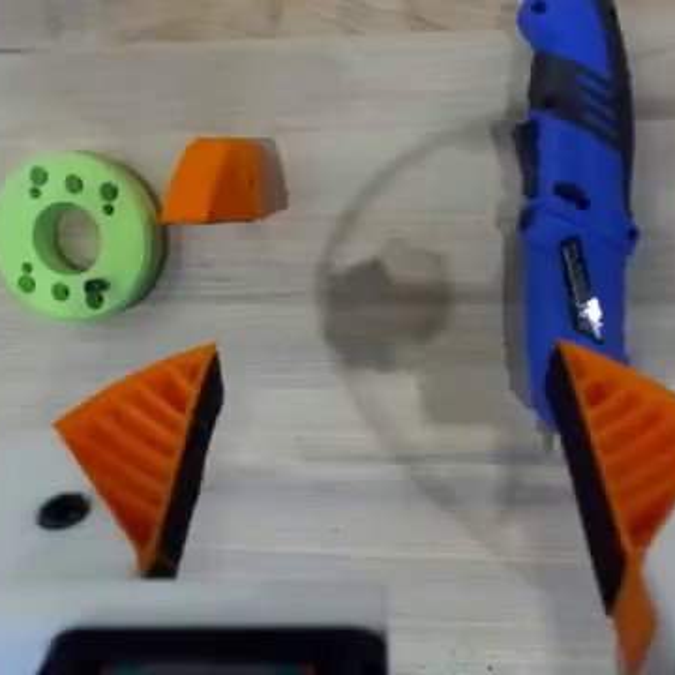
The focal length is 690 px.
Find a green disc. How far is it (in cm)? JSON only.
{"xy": [68, 179], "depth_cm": 35.5}
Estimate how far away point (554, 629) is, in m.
0.392
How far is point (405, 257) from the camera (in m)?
0.362
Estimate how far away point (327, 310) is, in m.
0.372
